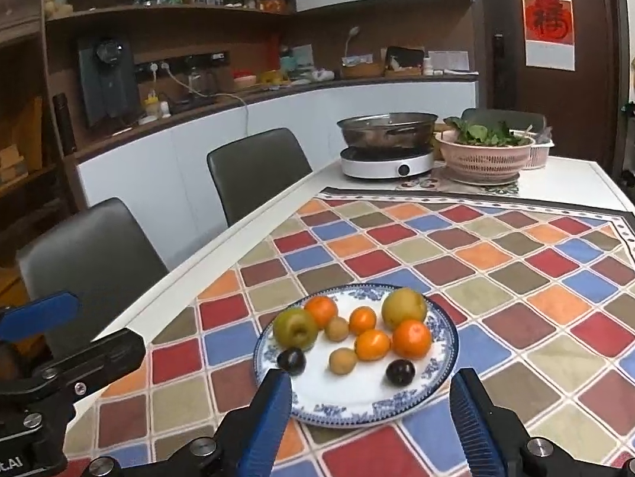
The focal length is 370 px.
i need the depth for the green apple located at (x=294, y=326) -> About 36.8 cm.
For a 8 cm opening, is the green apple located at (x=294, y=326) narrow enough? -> Yep.
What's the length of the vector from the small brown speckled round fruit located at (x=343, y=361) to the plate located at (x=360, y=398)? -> About 4.2 cm.
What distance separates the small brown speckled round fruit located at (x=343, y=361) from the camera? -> About 34.8 cm.
